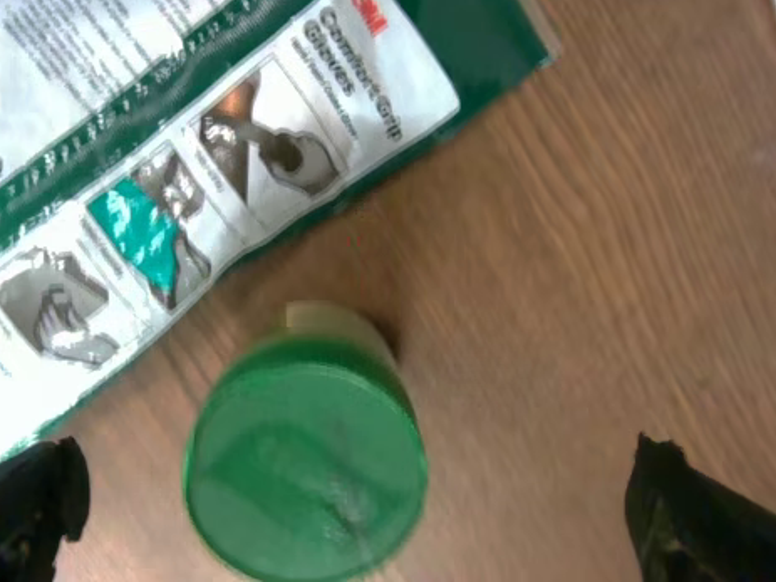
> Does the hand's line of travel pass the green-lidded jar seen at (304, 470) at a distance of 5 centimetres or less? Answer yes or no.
Yes
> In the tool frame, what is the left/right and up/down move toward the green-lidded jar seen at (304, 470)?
Left by 1.0 centimetres, then down by 3.2 centimetres
